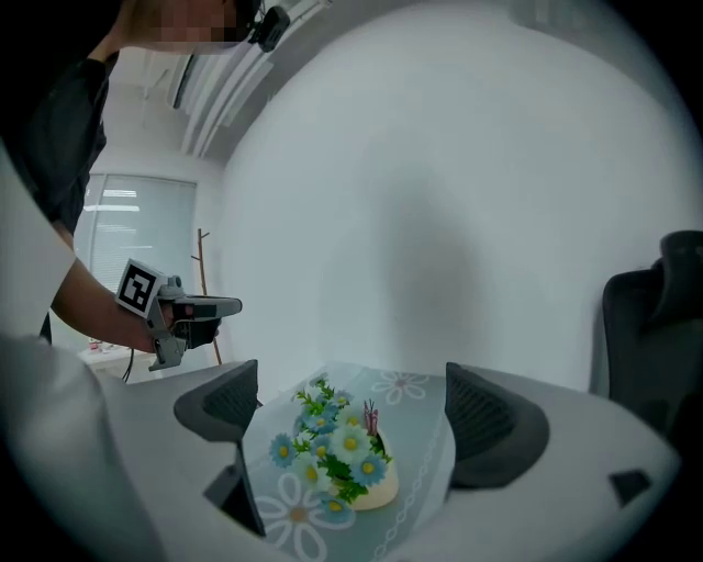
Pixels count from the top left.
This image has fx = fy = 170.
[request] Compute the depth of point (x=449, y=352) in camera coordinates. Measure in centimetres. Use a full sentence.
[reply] The depth of point (x=449, y=352) is 35.5 centimetres.
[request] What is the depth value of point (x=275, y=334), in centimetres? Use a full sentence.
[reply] The depth of point (x=275, y=334) is 79.4 centimetres.
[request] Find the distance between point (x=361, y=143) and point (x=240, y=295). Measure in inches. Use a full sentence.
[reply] The distance of point (x=361, y=143) from point (x=240, y=295) is about 44.9 inches.
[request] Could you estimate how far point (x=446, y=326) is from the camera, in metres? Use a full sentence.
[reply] From the viewpoint of this photo, point (x=446, y=326) is 0.360 metres away.
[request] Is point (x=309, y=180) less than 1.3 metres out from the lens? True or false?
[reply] True
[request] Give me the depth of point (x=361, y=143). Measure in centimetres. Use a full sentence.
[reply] Along the camera's viewing axis, point (x=361, y=143) is 45.9 centimetres out.
